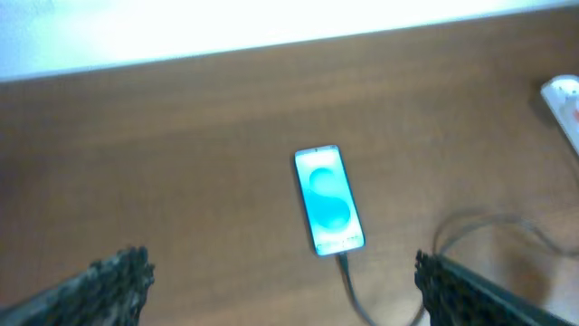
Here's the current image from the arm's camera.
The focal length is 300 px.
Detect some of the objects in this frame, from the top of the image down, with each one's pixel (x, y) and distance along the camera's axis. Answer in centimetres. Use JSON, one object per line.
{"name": "smartphone", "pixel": [335, 225], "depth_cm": 43.4}
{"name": "black charging cable", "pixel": [343, 260], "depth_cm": 42.2}

